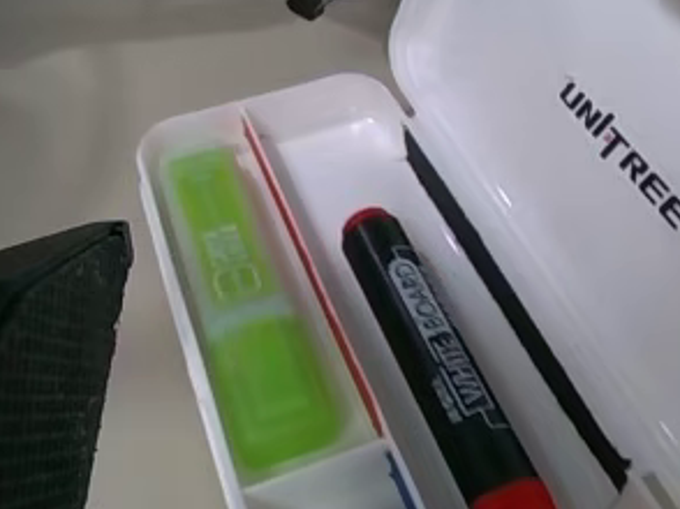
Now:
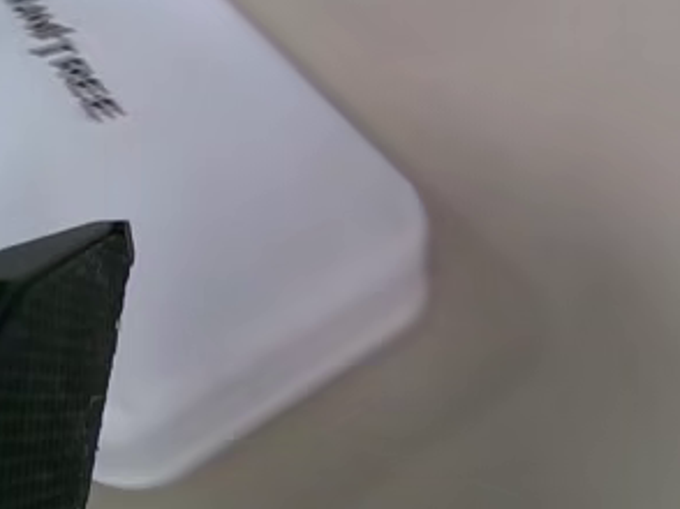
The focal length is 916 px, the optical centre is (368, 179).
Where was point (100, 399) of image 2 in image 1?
on the gripper
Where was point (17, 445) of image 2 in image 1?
on the gripper
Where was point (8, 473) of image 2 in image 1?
on the gripper
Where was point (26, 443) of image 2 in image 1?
on the gripper
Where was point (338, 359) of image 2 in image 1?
out of view
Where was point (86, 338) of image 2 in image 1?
on the gripper
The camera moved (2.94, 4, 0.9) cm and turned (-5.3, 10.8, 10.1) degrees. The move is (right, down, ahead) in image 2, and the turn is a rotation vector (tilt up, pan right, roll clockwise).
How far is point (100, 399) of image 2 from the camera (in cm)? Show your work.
In image 1: it moves with the camera, so can't triangulate
Depth by eye ≈ 9.5 cm
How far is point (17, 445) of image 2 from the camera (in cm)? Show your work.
In image 1: it moves with the camera, so can't triangulate
Depth by eye ≈ 7.0 cm
